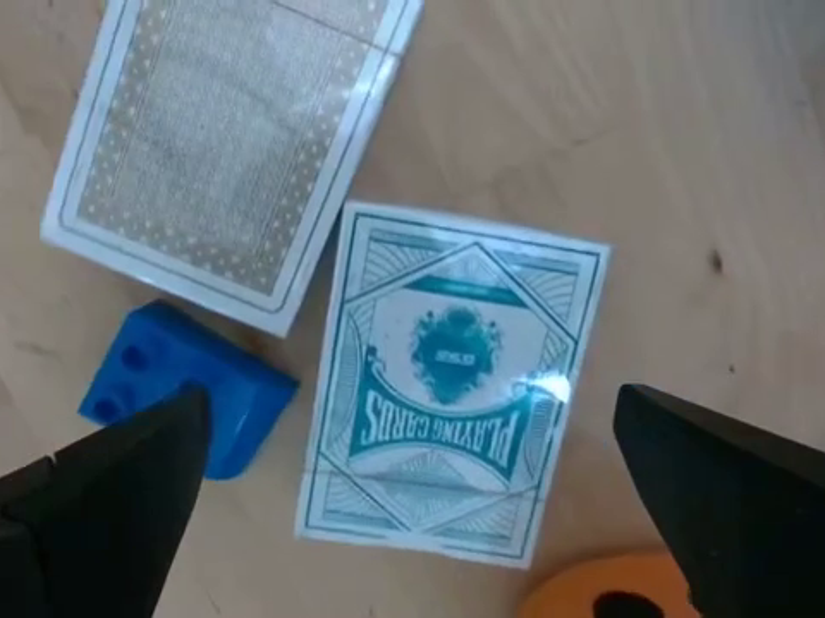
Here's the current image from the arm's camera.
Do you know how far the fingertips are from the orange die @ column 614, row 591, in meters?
0.094m
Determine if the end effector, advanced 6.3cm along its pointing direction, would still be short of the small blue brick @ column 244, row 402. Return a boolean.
False
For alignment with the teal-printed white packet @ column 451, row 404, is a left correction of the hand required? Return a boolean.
False
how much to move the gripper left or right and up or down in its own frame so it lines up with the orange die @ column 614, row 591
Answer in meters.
Right 0.060m and down 0.070m
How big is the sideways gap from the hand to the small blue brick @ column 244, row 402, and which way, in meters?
Left 0.040m
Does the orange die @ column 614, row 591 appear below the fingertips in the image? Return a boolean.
True
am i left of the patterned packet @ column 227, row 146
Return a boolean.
False
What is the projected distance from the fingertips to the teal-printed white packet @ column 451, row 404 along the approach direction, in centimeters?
2.8cm
